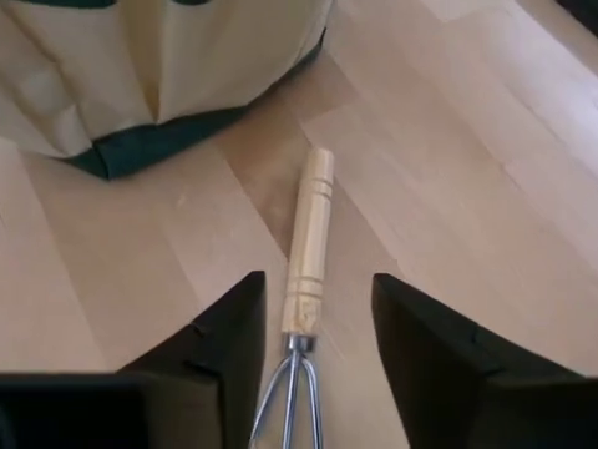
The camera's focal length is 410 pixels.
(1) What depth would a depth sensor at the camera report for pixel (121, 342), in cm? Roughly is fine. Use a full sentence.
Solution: Measured from the camera, pixel (121, 342) is 17 centimeters away.
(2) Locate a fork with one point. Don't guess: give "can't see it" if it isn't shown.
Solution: (307, 270)
